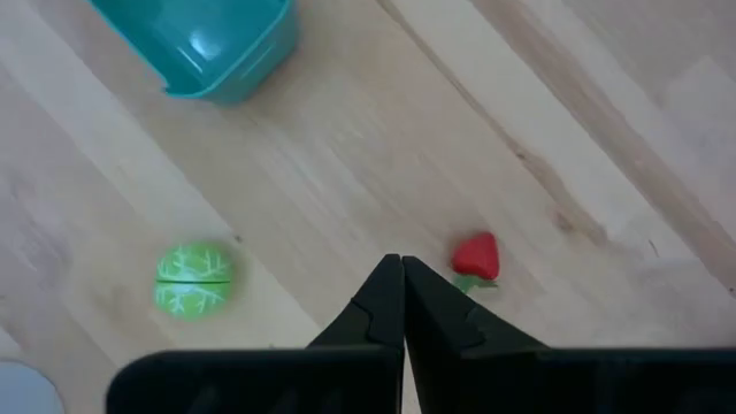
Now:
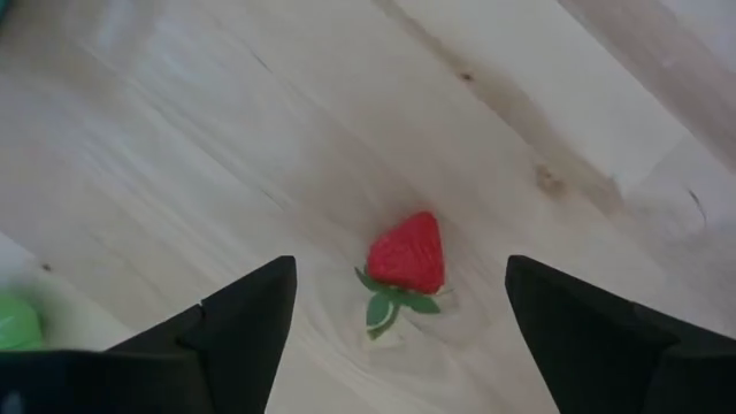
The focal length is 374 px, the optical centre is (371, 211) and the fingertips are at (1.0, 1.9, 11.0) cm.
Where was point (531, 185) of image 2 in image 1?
[553, 224]
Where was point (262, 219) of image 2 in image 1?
[384, 223]
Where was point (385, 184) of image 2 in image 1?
[464, 213]
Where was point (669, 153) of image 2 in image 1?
[637, 215]
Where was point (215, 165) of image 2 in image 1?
[361, 186]
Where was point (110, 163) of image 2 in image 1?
[295, 177]
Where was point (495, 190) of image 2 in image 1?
[530, 224]
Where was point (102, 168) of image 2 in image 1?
[289, 179]
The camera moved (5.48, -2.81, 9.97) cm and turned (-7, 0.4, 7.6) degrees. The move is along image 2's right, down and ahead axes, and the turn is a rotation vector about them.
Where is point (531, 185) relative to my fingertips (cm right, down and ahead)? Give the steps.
Match in image 1: (553, 224)
Lens distortion: small
Without the rotation = (553, 224) rotated by (7, -0.4, -7.6) degrees = (548, 154)
Disparity in y = 154 − 185 = -31 px
Pixels from centre = 154 − 211 = -57 px
Depth = (focal length × move down − pixels from centre × move ahead) ÷ disparity = (374 × (-2.81) − (-57) × 9.97) ÷ (-31) = (-1050.94 − (-568.29)) ÷ (-31) = -482.65 ÷ (-31) = 15.6 cm
Right of the camera = (x − centre x) × depth ÷ focal length = (531 − 371) × 15.6 ÷ 374 = 6.7 cm
Down from the camera = (y − centre y) × depth ÷ focal length = (185 − 211) × 15.6 ÷ 374 = -1.1 cm
Offset = (right, down, depth) − fingertips = (6.7, -1.1, 15.6) − (1.0, 1.9, 11.0) = (5.7, -3.0, 4.6) cm
Would closing now pinch that exact spot? no
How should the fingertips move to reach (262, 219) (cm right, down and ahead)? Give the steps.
Match in image 1: (384, 223)
Lens distortion: small
Without the rotation = (384, 223) rotated by (7, -0.4, -7.6) degrees = (380, 176)
Disparity in x = 380 − 262 = 118 px
Pixels from centre = 380 − 371 = 9 px
Depth = (focal length × move right − pixels from centre × move ahead) ÷ disparity = (374 × 5.48 − 9 × 9.97) ÷ 118 = (2049.52 − 89.73) ÷ 118 = 1959.79 ÷ 118 = 16.6 cm
Right of the camera = (x − centre x) × depth ÷ focal length = (262 − 371) × 16.6 ÷ 374 = -4.8 cm
Down from the camera = (y − centre y) × depth ÷ focal length = (219 − 211) × 16.6 ÷ 374 = 0.4 cm
Offset = (right, down, depth) − fingertips = (-4.8, 0.4, 16.6) − (1.0, 1.9, 11.0) = (-5.8, -1.5, 5.6) cm
Would closing now pinch that exact spot? no
